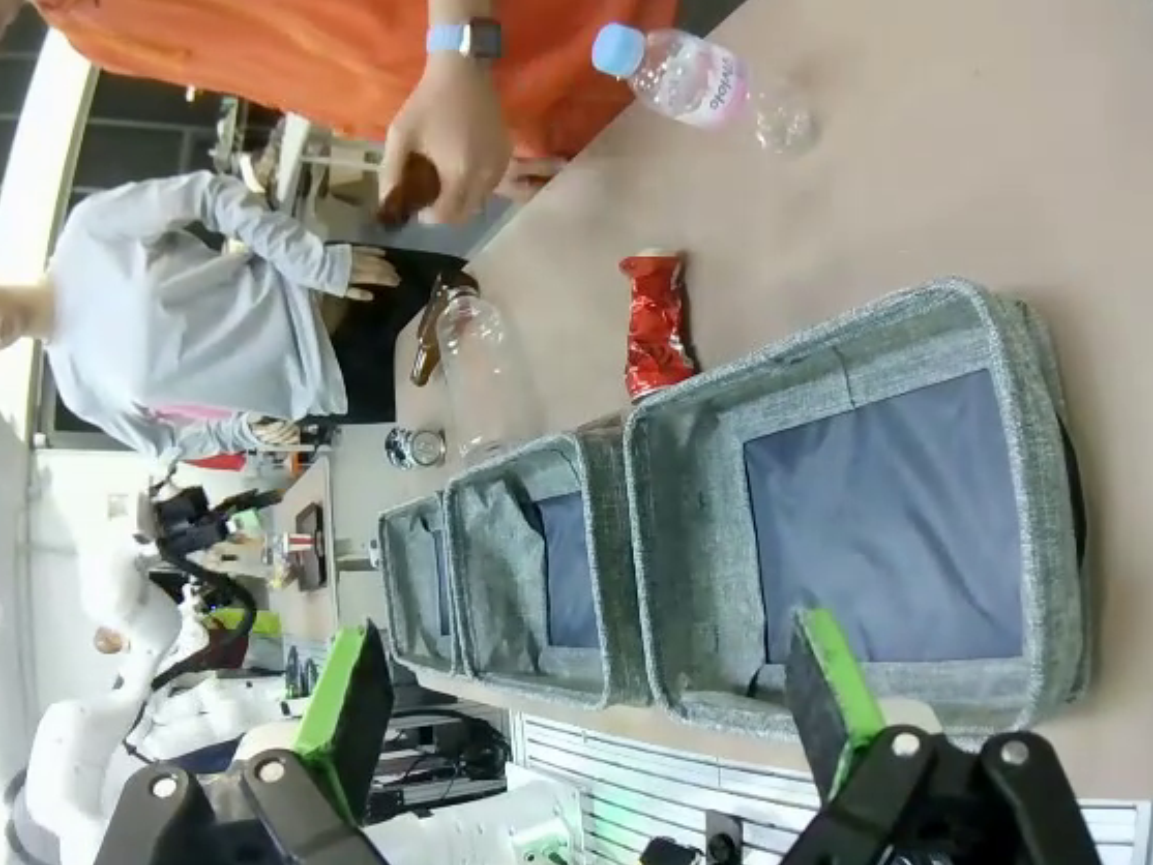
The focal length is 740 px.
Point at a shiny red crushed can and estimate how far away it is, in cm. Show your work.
Position in the image: (661, 361)
Opposite edges: (629, 326), (685, 323)
Apparent size = √((685 − 629)² + (326 − 323)²) = 56 px
Actual size ≈ 4.6 cm
Depth = focal length × actual size ÷ apparent size = 740 × 4.6 ÷ 56 = 60.8 cm
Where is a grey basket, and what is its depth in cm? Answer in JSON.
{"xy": [947, 340], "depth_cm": 38.3}
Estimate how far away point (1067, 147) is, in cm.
32.1
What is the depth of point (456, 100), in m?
0.497
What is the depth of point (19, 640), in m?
4.064
